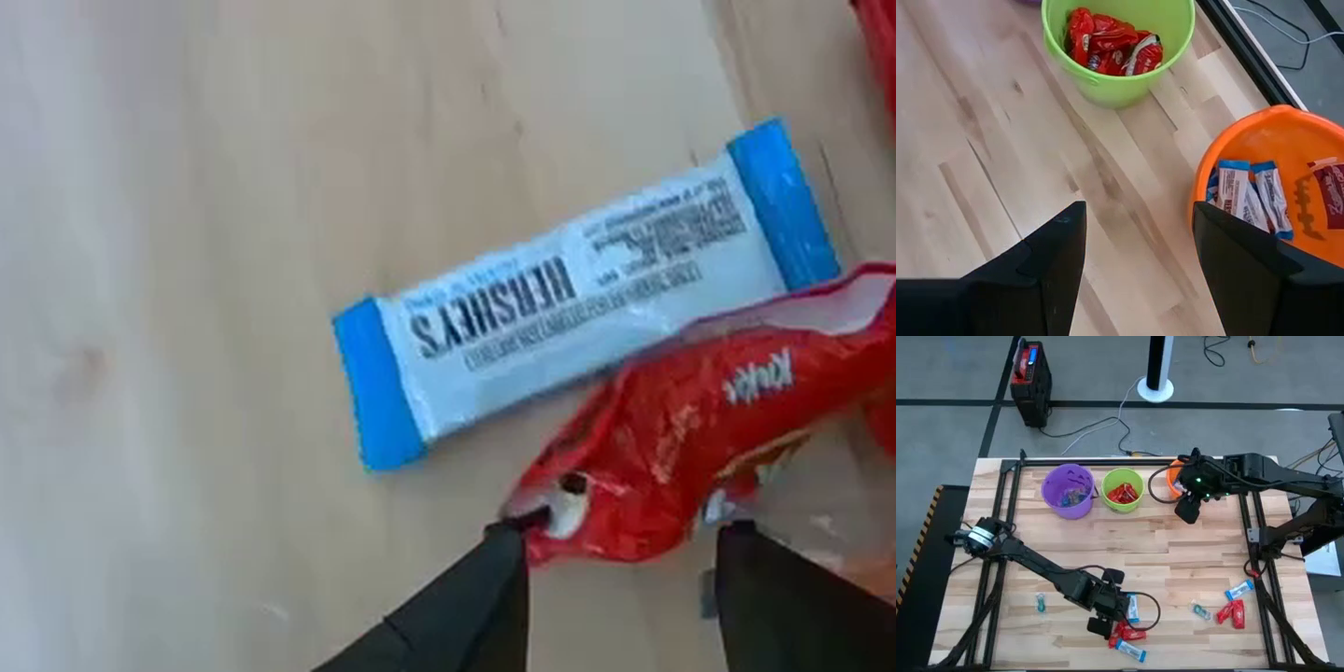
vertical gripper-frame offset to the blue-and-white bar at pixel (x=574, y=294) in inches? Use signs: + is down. -1.2
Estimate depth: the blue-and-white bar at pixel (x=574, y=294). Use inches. 5.4
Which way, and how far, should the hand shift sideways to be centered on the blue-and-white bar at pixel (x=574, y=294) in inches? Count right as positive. -0.3
